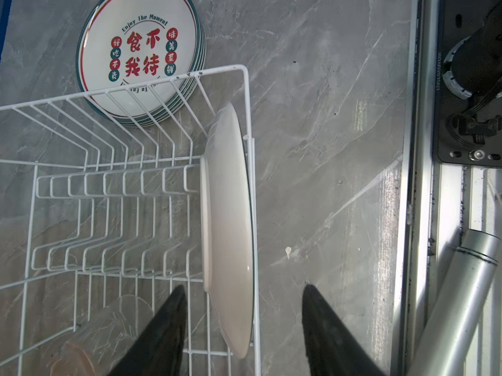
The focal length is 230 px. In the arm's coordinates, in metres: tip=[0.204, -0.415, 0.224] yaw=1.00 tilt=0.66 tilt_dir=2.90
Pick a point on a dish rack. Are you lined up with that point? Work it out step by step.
Dish rack: at (116, 89)
Where the gripper would land if lowered straight down: (282, 236)
Error right in the picture ≈ -0.167 m
Error up in the picture ≈ 0.155 m
Picture right, in the arm's axes = (cos(yaw), sin(yaw)) = (cos(1.00), sin(1.00)) = (0.540, 0.841)
Picture up, in the arm's axes = (-sin(yaw), cos(yaw)) = (-0.841, 0.540)
Move = error right * picture right + error up * picture up = -0.167 * (0.540, 0.841) + 0.155 * (-0.841, 0.540) = (-0.221, -0.057) m
Target = tip + move = (0.204, -0.415) + (-0.221, -0.057) = (-0.017, -0.472) m
Distance to move = sqrt((-0.221)^2 + (-0.057)^2) = 0.228 m
Lined up (within 0.02 m)? 0.228 >= 0.02, so no
